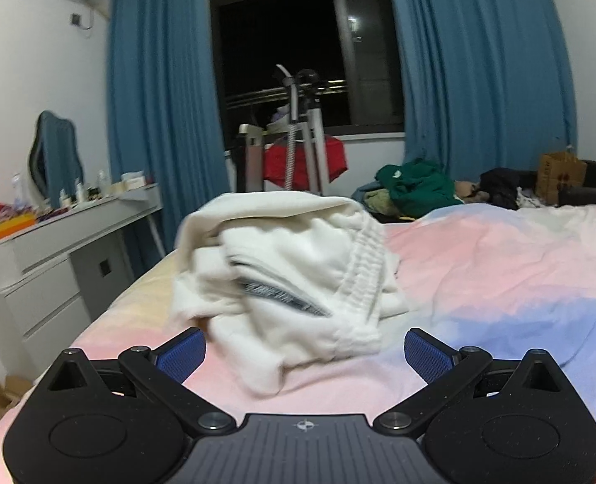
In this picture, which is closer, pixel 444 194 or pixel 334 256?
pixel 334 256

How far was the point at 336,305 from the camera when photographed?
0.300m

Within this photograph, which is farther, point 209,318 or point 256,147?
point 256,147

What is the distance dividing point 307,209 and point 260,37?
222.4cm

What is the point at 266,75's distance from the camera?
6.740 feet

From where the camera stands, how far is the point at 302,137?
53.50 inches

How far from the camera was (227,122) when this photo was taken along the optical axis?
82.06 inches

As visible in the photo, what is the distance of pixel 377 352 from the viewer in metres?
0.271

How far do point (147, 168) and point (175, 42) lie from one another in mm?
981

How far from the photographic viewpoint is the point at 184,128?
6.219 feet

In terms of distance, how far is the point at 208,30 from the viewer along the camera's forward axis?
172.6 centimetres

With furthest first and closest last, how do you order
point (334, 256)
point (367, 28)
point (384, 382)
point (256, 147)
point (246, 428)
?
1. point (367, 28)
2. point (256, 147)
3. point (334, 256)
4. point (384, 382)
5. point (246, 428)

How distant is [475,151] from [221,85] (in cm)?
180.6

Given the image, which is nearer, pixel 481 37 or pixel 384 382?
pixel 384 382

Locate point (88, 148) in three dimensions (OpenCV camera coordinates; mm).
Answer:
(-1549, -695, 1786)

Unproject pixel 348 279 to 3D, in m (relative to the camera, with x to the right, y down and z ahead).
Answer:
(0.054, 0.039, 0.319)

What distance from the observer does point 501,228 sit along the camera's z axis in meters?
0.553

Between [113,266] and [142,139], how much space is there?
95.9 cm

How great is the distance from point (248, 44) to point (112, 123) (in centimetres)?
122.8

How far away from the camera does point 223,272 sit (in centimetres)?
33.3

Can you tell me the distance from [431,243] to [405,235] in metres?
0.057

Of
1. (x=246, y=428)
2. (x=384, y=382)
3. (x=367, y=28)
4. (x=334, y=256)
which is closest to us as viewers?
(x=246, y=428)

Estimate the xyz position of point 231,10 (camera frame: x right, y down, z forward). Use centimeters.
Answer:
(-54.6, -183.9, 187.2)
